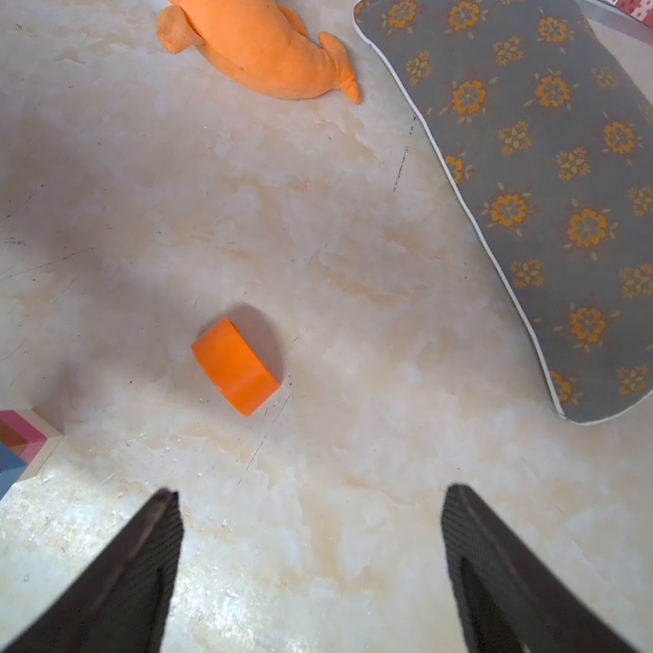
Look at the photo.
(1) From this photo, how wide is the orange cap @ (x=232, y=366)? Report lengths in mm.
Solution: 31
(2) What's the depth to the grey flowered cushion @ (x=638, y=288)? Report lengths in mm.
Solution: 262
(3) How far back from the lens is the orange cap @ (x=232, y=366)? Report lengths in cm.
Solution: 25.7
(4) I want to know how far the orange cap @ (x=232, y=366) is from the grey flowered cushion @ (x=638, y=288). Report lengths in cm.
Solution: 27.6
